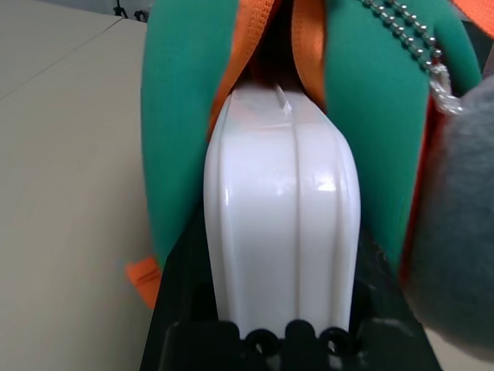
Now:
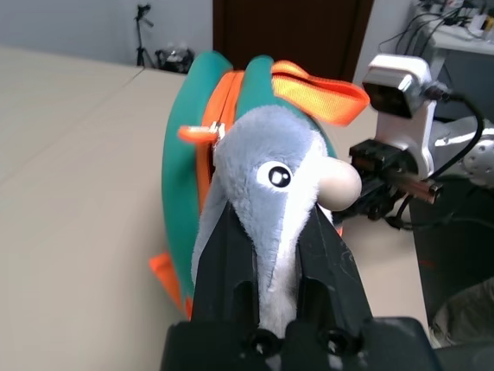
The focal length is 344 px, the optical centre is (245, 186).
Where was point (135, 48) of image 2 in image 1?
[112, 7]
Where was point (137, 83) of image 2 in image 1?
[116, 32]
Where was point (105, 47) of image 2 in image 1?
[78, 3]
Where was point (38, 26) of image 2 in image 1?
out of view
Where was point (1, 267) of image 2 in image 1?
out of view
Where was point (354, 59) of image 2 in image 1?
hidden
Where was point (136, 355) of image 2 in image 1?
out of view
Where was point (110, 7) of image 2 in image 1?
out of view
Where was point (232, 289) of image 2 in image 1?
on the gripper
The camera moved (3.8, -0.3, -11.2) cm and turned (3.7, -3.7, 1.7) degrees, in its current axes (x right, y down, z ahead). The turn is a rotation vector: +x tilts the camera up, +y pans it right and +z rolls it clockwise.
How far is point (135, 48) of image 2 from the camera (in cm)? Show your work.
In image 1: (112, 7)
Lens distortion: small
With the camera's turn undone = (112, 7) rotated by (-3.7, 3.7, -1.7) degrees = (136, 41)
Disparity in y = 41 − 48 = -7 px, too small to triangulate
Estimated depth ≈ 262.7 cm
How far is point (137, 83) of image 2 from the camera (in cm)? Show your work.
In image 1: (116, 32)
Lens distortion: small
With the camera's turn undone = (116, 32) rotated by (-3.7, 3.7, -1.7) degrees = (140, 64)
Disparity in y = 64 − 83 = -19 px
Pixels from centre = 64 − 186 = -122 px
Depth = (focal length × move down − pixels from centre × move ahead) / disparity = (344 × (-0.3) − (-122) × (-11.2)) / (-19) = (-103.2 − 1366.4) / (-19) = -1469.6 / (-19) = 77.3 cm
